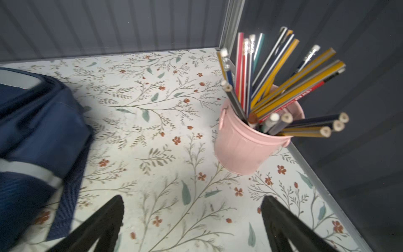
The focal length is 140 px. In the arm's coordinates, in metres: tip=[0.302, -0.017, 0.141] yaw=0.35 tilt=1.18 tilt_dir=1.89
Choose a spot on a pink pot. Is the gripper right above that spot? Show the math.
Pink pot: pixel (241, 148)
Spot straight below the gripper: (185, 228)
Error right in the image ~ 0.069 m
Error up in the image ~ 0.075 m
Image right, in the arm's axes = (cos(yaw), sin(yaw)) = (cos(0.35), sin(0.35)) = (0.939, 0.343)
Image up, in the arm's axes = (-sin(yaw), cos(yaw)) = (-0.343, 0.939)
Move = error right * image right + error up * image up = 0.069 * (0.939, 0.343) + 0.075 * (-0.343, 0.939) = (0.039, 0.094) m
New position = tip + move = (0.302, -0.017) + (0.039, 0.094) = (0.341, 0.077) m
Length of the move = sqrt(0.039**2 + 0.094**2) = 0.102 m
Lined up (within 0.02 m)? 0.102 >= 0.02, so no
